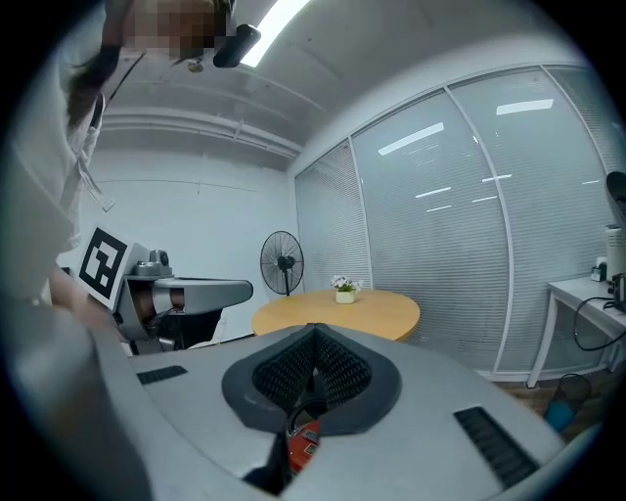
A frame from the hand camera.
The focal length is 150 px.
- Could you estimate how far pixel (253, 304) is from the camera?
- 6.1 ft
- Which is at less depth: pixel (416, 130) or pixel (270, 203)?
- pixel (416, 130)
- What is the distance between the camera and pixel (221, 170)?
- 5.6 ft
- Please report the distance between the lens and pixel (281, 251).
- 6.1 ft
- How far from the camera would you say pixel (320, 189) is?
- 5.9 ft
